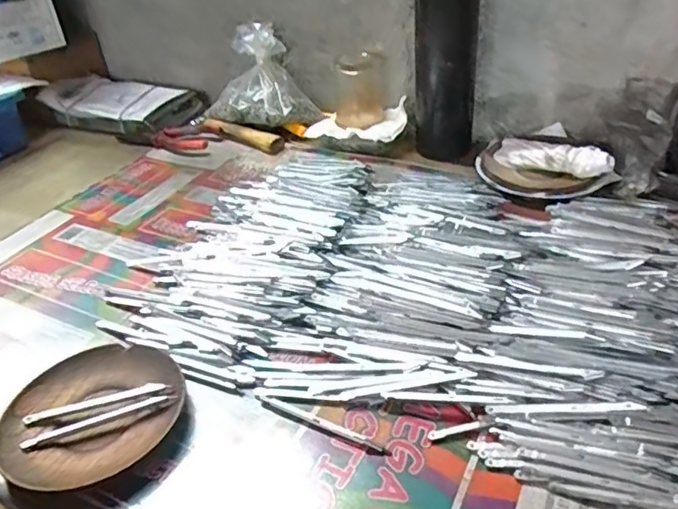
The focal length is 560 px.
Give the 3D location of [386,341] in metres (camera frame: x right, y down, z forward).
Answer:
(0.034, 0.062, 0.399)

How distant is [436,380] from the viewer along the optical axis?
0.371 m

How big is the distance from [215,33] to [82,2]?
0.187 m

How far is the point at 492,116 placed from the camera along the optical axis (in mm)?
654

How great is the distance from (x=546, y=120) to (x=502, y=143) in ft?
0.218

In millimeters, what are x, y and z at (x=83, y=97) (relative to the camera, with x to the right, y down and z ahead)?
(-349, -214, 767)

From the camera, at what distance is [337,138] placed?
2.180 feet

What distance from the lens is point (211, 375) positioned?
1.296ft

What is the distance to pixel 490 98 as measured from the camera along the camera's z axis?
2.106ft

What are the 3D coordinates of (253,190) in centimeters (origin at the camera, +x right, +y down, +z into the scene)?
(-8.8, -6.6, 57.9)

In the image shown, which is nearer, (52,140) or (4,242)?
(4,242)

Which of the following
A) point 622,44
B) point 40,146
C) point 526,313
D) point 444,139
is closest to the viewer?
point 526,313

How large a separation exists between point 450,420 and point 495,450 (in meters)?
0.032

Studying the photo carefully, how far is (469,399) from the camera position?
35.8 cm

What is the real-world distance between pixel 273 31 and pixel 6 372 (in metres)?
0.476

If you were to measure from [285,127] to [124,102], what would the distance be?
0.230 metres

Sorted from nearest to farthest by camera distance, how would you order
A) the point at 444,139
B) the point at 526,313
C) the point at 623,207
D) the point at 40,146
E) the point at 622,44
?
the point at 526,313
the point at 623,207
the point at 622,44
the point at 444,139
the point at 40,146

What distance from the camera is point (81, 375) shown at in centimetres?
40.2

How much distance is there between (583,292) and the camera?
0.388m

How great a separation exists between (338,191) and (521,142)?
20.9 centimetres

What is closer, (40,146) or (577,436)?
(577,436)

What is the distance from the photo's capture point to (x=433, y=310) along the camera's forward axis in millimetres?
400

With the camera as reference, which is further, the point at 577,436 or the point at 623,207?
the point at 623,207
